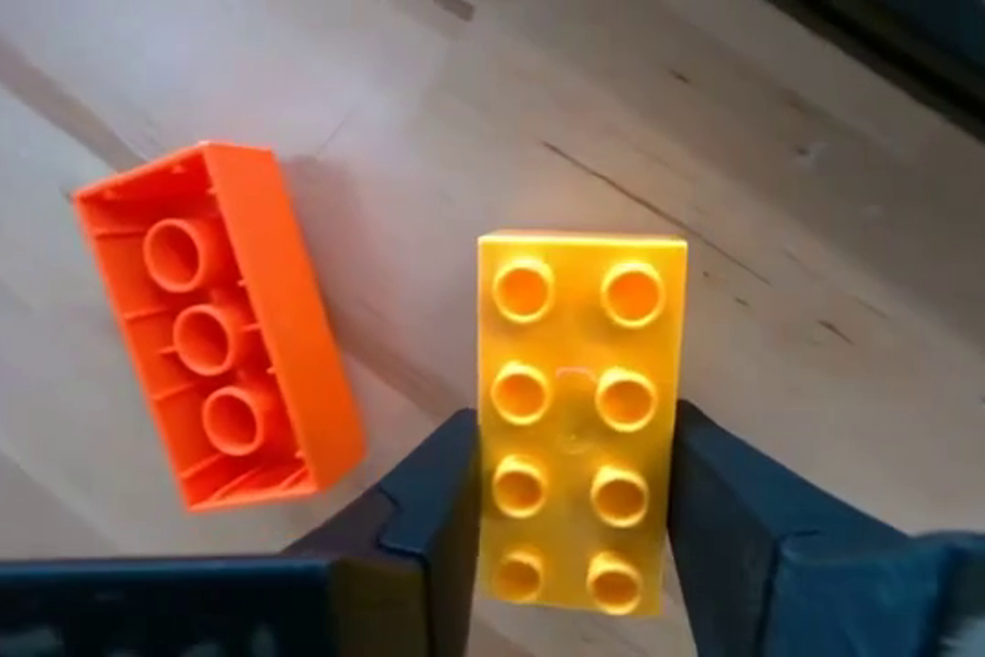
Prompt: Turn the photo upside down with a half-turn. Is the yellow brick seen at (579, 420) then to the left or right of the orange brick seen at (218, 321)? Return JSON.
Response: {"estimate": "left"}

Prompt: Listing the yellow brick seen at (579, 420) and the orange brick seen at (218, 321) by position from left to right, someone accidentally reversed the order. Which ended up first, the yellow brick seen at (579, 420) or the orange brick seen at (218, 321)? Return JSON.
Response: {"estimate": "the yellow brick"}

